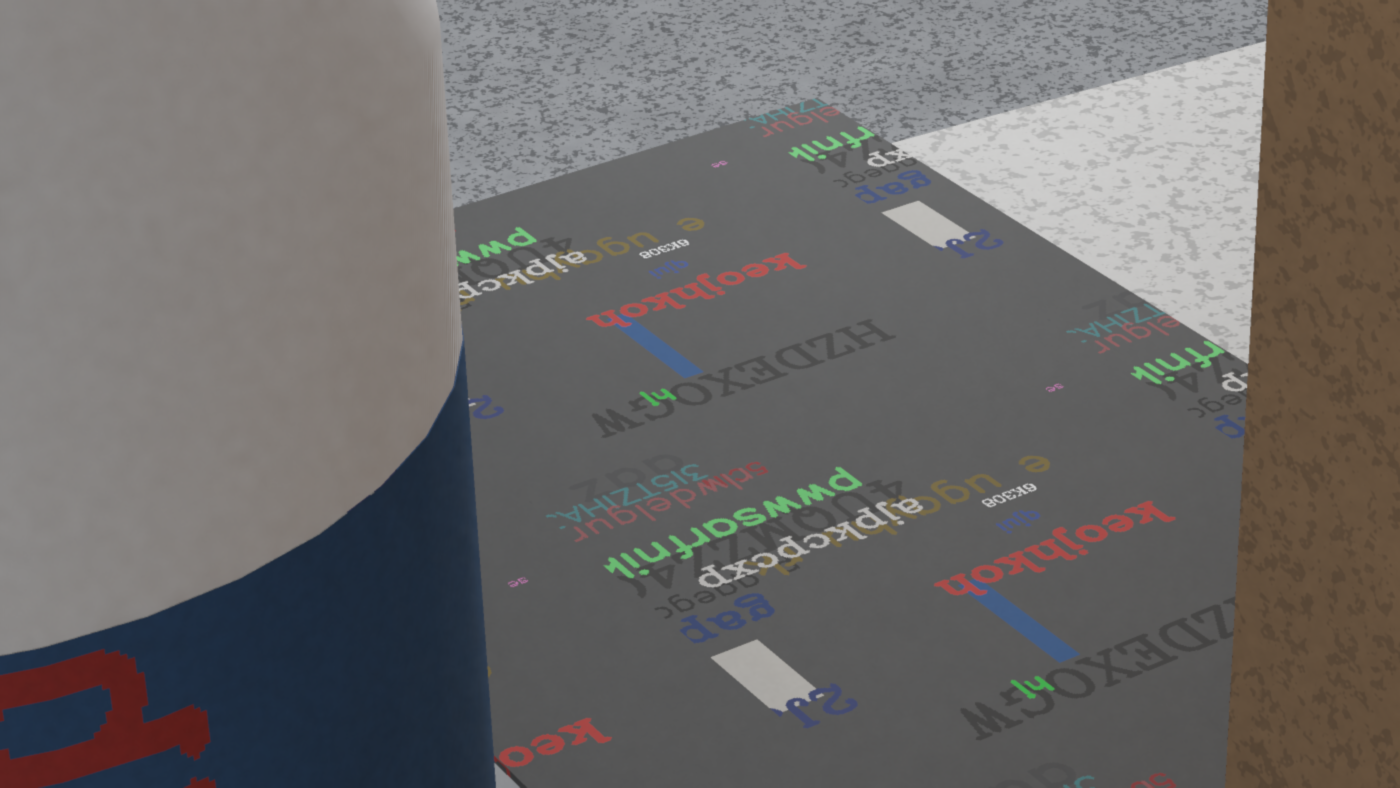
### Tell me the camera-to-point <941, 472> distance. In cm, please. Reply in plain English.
Maybe 42.9 centimetres.

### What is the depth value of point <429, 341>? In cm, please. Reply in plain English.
Looks like 20.9 centimetres.

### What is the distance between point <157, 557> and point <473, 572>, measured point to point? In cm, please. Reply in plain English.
It's about 3.5 centimetres.

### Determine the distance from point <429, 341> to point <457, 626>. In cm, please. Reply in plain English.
Roughly 2.1 centimetres in a straight line.

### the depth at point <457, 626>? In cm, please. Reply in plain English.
22.0 centimetres from the camera.

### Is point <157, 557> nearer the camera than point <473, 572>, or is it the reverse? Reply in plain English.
Point <157, 557>, it seems.

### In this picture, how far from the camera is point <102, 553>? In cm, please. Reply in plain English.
It's about 19.1 centimetres away.

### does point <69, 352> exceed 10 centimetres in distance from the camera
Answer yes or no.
yes

